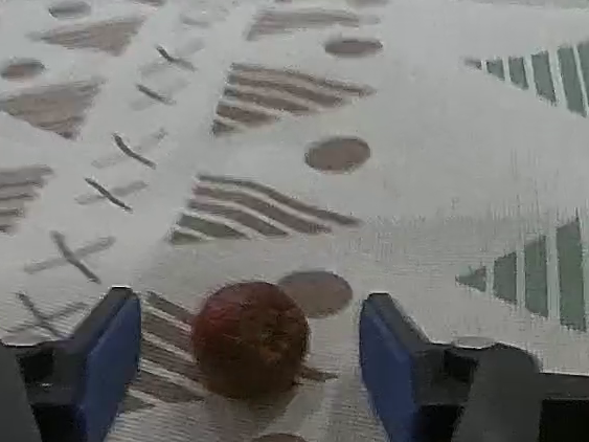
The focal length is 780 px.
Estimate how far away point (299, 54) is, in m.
0.26
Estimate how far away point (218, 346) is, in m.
0.16
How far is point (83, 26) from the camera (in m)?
0.31
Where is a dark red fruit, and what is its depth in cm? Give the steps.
Position in the image: (252, 337)
Endpoints: (189, 343), (310, 343)
Apparent size = 310 - 189 = 121 px
True size ≈ 2.6 cm
Depth = focal length · true size / apparent size = 780 · 2.6 / 121 = 16.8 cm
